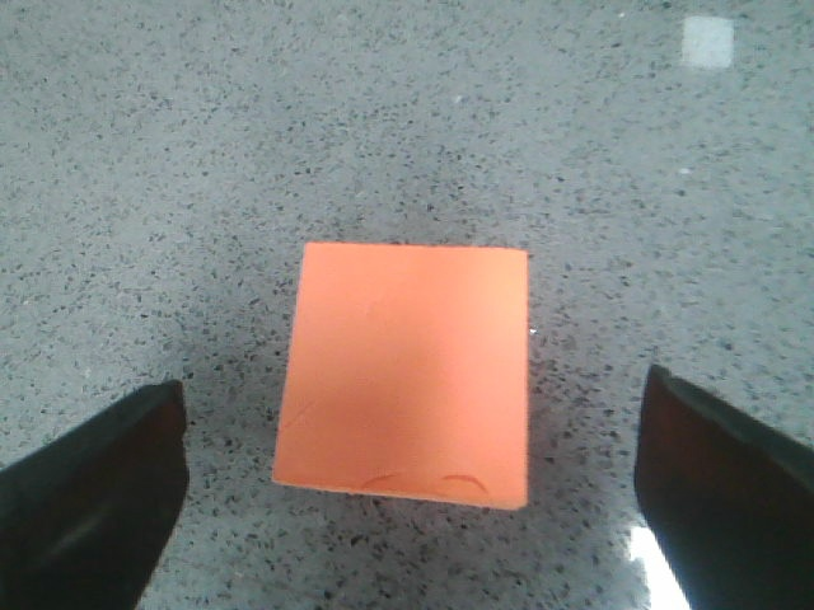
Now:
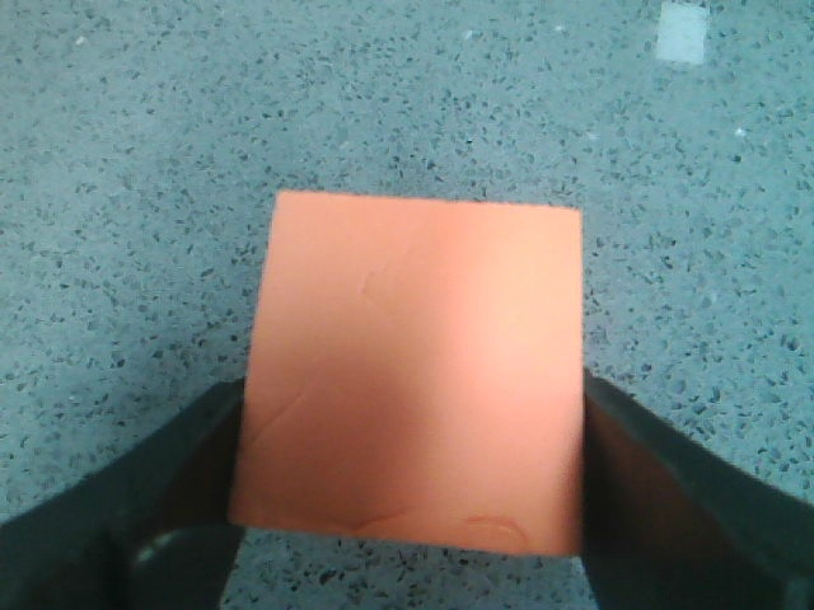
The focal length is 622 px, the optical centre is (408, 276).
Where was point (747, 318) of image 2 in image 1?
[691, 325]
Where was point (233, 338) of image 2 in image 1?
[277, 353]
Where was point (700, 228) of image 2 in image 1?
[650, 251]
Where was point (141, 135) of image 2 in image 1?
[199, 193]
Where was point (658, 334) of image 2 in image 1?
[617, 340]
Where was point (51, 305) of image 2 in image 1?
[134, 332]
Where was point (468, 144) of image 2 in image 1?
[460, 189]
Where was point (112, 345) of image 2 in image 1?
[183, 361]
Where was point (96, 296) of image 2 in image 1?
[169, 323]
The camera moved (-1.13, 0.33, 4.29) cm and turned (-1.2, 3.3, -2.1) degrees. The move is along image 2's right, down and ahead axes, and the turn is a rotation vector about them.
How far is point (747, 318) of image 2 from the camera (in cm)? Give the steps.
Match in image 1: (691, 325)
Lens distortion: small
Corrected for the turn = (691, 325) rotated by (1.2, -3.3, 2.1) degrees = (647, 320)
Parallax in x = 647 − 747 = -100 px
Pixels from centre = 647 − 408 = 239 px
Depth = (focal length × move right − pixels from centre × move ahead) / parallax = (622 × (-1.13) − 239 × 4.29) / (-100) = (-702.86 − 1025.31) / (-100) = -1728.17 / (-100) = 17.3 cm
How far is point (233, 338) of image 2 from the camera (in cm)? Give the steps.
Match in image 1: (277, 353)
Lens distortion: small
Corrected for the turn = (277, 353) rotated by (1.2, -3.3, 2.1) degrees = (237, 335)
Parallax in x = 237 − 233 = 4 px, too small to triangulate
Estimated depth ≈ 17.6 cm
